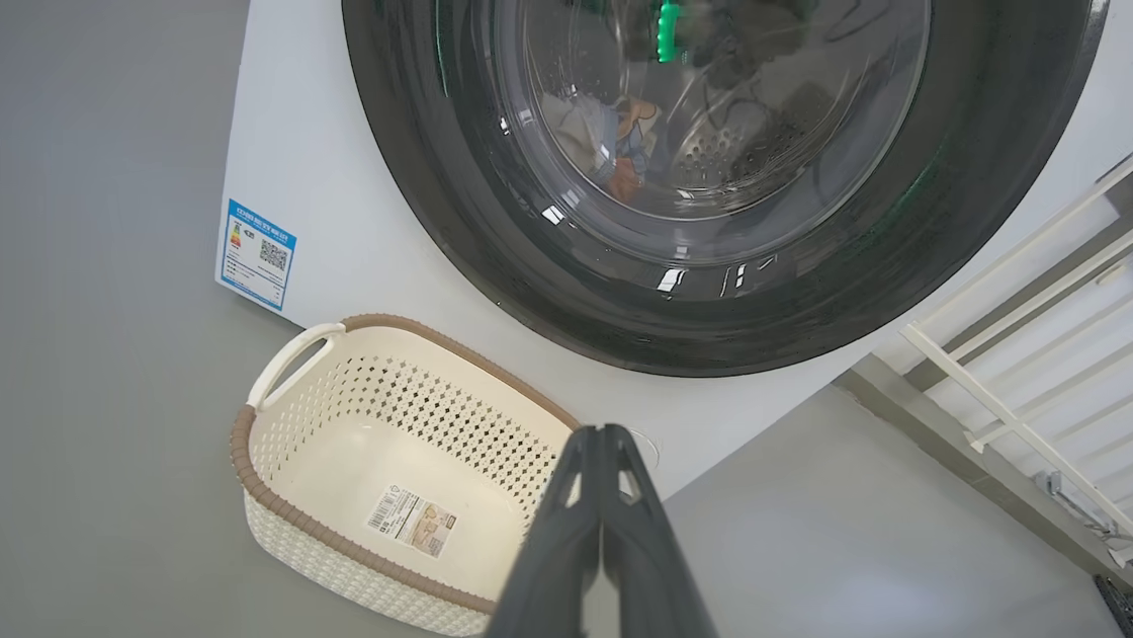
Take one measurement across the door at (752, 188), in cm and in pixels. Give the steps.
Real size ≈ 43.3 cm
Endpoints: (400, 188), (1029, 188)
Apparent size = 1029 − 400 = 629 px
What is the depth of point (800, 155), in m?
0.372
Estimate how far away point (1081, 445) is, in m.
1.469
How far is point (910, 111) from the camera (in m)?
0.311
